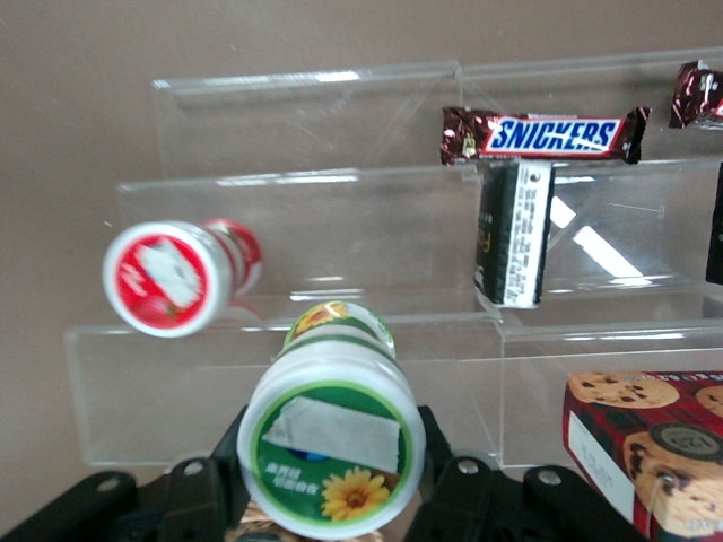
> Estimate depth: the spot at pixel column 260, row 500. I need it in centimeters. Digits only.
12.3
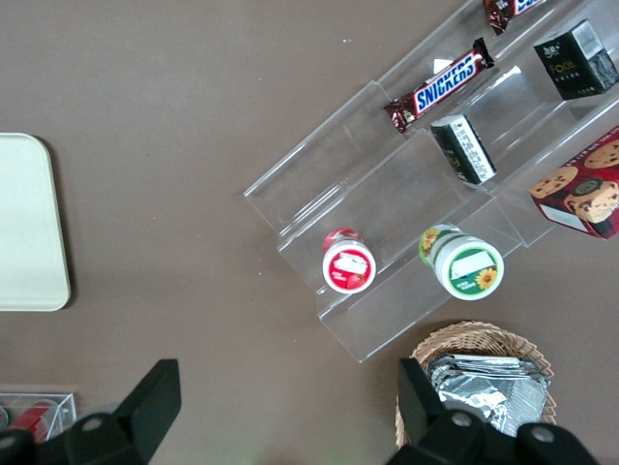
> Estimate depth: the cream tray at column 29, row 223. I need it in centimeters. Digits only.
54.8
